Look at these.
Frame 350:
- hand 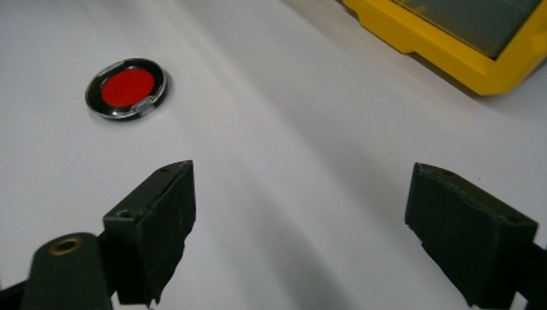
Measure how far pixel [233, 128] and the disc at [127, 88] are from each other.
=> 93 millimeters
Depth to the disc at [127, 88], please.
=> 219 millimeters
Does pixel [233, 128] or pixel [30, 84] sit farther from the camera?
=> pixel [30, 84]
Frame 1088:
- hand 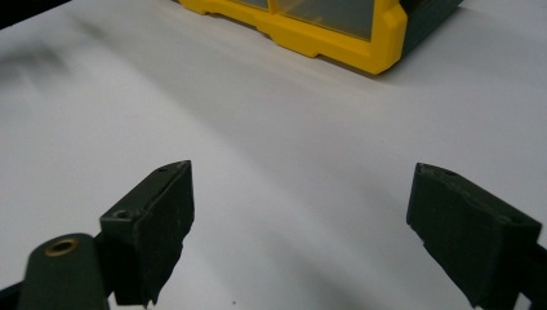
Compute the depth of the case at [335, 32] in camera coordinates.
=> 237 millimeters
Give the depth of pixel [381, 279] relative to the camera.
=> 137 millimeters
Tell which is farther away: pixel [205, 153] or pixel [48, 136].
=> pixel [48, 136]
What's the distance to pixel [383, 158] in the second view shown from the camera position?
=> 179 millimeters
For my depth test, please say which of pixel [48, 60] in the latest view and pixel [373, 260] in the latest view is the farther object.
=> pixel [48, 60] in the latest view
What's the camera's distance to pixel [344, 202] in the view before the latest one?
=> 169 millimeters
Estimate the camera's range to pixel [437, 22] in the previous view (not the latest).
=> 208 millimeters
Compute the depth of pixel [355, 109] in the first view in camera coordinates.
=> 204 millimeters
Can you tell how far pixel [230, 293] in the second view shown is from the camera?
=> 147 millimeters
